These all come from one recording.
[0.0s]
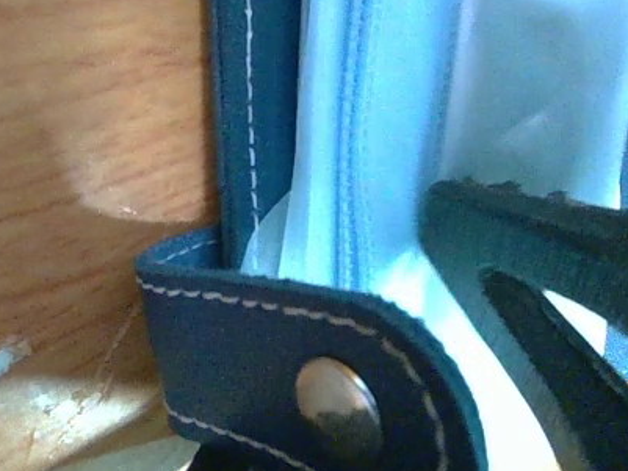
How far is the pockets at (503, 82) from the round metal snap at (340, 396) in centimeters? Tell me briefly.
Roughly 6.3 centimeters in a straight line.
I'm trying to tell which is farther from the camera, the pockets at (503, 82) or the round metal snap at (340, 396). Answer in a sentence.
That would be the pockets.
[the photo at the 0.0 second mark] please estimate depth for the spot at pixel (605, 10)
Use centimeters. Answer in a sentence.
The spot at pixel (605, 10) sits about 10.1 centimeters away.
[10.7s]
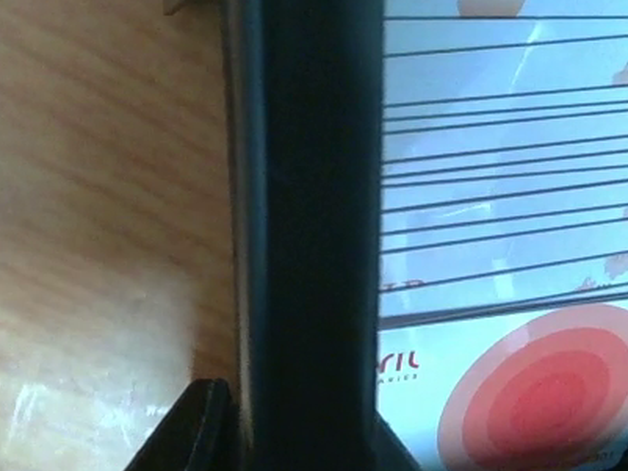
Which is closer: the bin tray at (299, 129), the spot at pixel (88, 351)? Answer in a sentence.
The bin tray at (299, 129) is closer.
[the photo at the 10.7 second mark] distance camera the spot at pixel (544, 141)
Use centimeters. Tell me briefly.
Approximately 12.1 centimeters.
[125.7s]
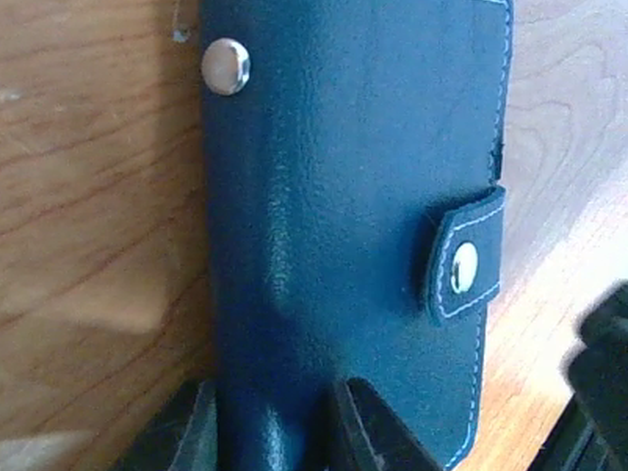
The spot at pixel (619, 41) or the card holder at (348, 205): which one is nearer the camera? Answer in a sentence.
It's the card holder at (348, 205).
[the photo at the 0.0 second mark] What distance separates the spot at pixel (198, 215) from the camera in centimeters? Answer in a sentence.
The spot at pixel (198, 215) sits about 8.4 centimeters away.
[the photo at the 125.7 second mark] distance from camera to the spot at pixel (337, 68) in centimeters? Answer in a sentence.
I'd estimate 7.9 centimeters.
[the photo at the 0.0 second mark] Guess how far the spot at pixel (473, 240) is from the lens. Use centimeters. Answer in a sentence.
It's roughly 9.3 centimeters from the lens.
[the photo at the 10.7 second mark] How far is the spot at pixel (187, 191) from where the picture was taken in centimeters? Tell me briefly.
Maybe 11.6 centimeters.
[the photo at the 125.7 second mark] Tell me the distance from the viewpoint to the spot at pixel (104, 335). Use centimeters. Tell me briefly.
8.1 centimeters from the camera.
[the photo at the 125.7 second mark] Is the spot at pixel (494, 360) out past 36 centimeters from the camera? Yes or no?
no
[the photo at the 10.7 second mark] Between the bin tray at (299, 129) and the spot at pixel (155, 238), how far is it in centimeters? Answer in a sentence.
I get 7.8 centimeters.
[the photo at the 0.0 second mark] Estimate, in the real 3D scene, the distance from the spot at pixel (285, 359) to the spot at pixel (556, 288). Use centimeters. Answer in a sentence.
It's about 3.9 centimeters.
